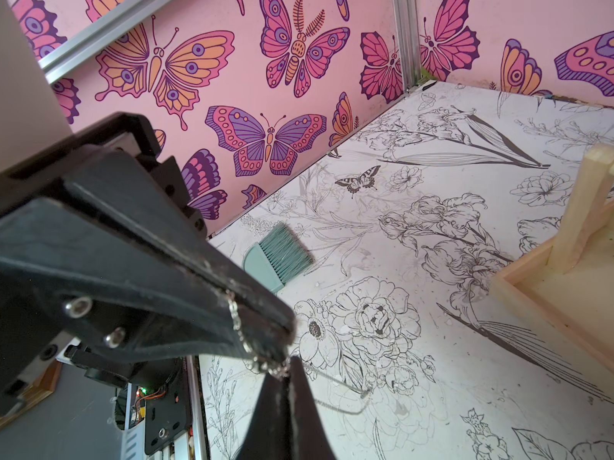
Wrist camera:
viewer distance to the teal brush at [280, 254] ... 46 centimetres
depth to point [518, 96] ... 50 centimetres
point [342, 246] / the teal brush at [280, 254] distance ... 11 centimetres
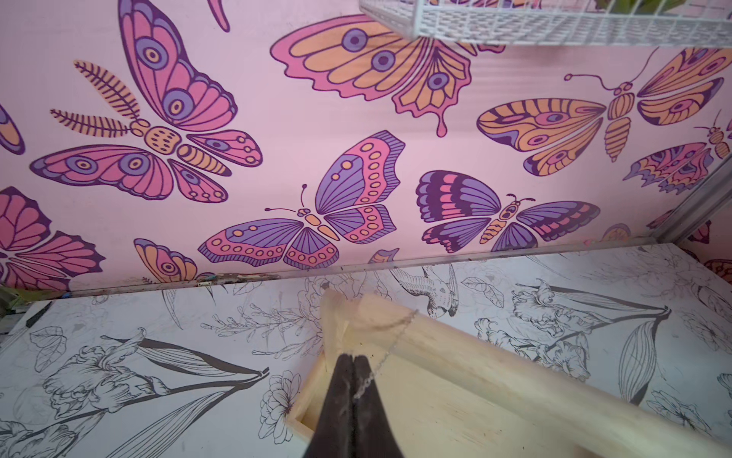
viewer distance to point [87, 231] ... 34 centimetres
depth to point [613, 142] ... 39 centimetres
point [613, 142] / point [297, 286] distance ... 52 centimetres
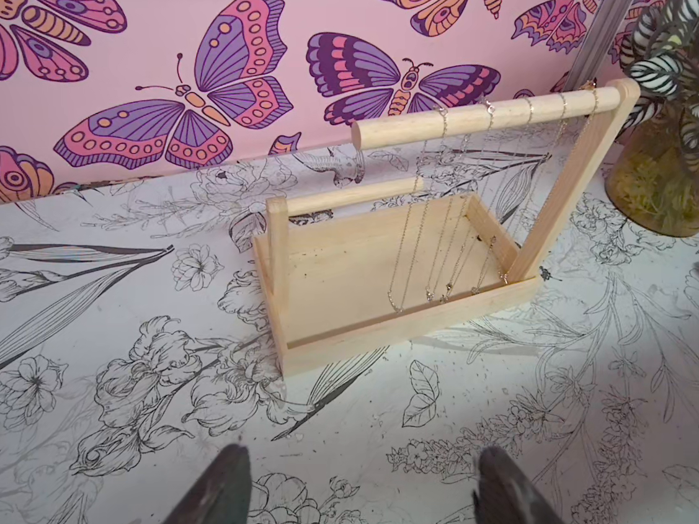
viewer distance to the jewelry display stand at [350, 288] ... 48 centimetres
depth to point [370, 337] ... 41 centimetres
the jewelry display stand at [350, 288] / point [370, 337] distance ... 8 centimetres
